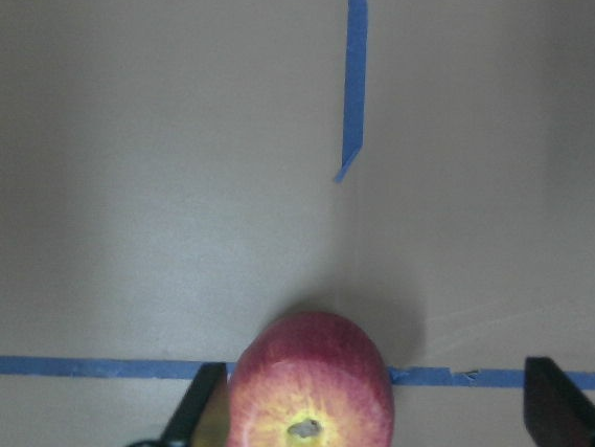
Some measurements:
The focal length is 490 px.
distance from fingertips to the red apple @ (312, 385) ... 4.4 centimetres
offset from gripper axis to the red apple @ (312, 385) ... left: 2.2 centimetres / down: 2.2 centimetres
